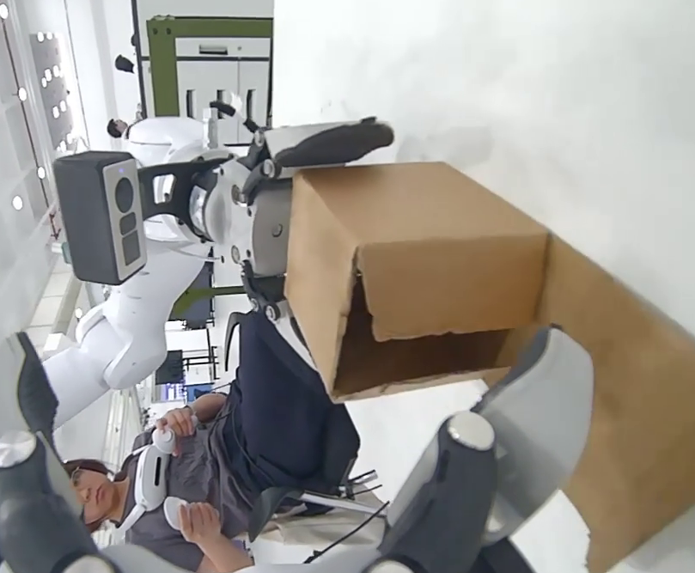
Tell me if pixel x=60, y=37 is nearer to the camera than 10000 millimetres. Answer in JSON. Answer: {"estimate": true}
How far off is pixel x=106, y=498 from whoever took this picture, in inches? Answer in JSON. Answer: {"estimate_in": 37.3}
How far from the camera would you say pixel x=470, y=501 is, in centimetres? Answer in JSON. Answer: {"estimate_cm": 7.1}
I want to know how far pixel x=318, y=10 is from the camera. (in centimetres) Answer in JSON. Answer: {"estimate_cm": 37.1}
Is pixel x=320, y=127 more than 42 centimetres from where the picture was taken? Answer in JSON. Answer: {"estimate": false}
